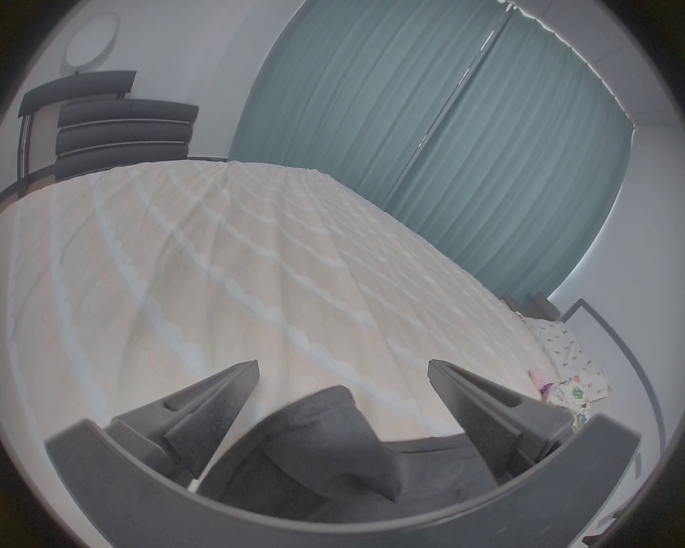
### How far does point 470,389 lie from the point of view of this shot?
~5.7cm

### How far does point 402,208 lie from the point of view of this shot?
~129.2cm

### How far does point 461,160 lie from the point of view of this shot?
~100.8cm

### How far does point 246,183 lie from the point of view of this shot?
~38.4cm

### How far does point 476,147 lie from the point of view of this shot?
~93.1cm

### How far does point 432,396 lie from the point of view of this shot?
~18.0cm

